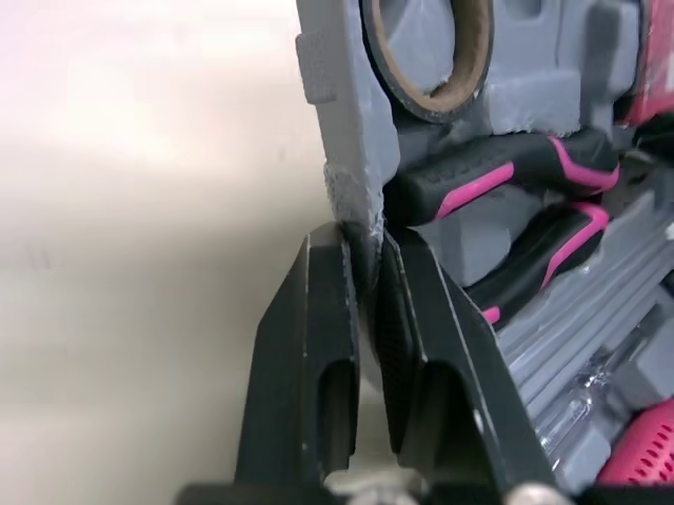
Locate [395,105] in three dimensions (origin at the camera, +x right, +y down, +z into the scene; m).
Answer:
(0.012, -0.031, 0.085)

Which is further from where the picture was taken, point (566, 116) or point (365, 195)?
point (566, 116)

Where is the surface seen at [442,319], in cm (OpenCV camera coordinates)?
(1.6, 1.0, 6.3)

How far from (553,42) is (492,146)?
0.049 meters

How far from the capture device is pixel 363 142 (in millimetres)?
72

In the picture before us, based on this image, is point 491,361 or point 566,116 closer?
point 491,361

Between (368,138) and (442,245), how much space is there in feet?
0.146

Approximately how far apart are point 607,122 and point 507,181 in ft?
0.221

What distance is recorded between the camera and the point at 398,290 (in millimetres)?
67

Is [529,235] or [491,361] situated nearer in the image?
[491,361]

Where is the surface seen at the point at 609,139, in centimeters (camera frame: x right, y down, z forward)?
(8.9, -3.8, 13.3)

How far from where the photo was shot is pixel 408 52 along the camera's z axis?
8.9 centimetres

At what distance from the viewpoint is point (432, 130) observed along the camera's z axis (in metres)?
0.096

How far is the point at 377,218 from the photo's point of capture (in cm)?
7.6

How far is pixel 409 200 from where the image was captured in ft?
0.275

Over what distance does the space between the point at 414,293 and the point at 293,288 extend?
2.0cm

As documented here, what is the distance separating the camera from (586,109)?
13.6 cm

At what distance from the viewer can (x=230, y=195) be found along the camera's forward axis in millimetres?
173

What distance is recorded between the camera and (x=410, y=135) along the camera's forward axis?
9.2cm

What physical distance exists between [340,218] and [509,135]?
58 millimetres

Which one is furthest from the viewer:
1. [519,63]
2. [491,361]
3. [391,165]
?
[519,63]

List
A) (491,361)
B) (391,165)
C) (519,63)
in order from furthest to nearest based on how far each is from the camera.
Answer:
(519,63) → (391,165) → (491,361)

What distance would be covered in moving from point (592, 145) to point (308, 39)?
100 millimetres
